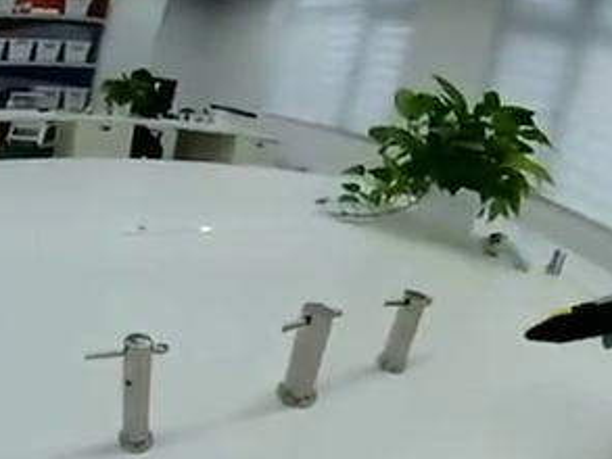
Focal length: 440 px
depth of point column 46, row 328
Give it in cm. 27.4 cm.
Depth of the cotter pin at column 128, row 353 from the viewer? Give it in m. 0.177 m.
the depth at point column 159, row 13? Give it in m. 4.893 m.
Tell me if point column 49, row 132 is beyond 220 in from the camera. Nope.
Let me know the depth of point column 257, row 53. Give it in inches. 180.5 in.
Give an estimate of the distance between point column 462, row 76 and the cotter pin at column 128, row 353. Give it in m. 3.101 m.
